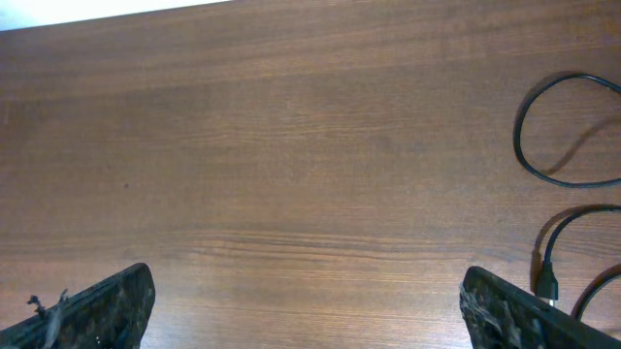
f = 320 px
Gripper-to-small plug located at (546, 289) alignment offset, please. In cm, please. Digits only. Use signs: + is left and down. -28.0, 20.6
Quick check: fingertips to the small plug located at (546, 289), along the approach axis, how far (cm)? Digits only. 20.8
